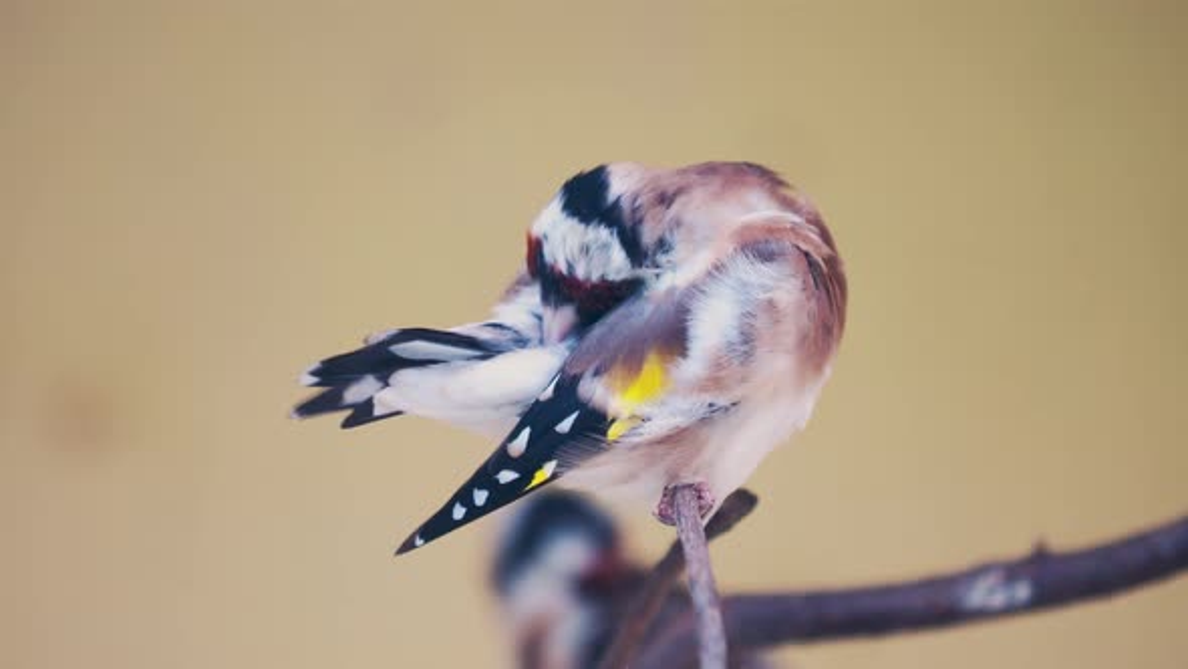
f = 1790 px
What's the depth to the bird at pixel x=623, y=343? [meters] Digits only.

0.310

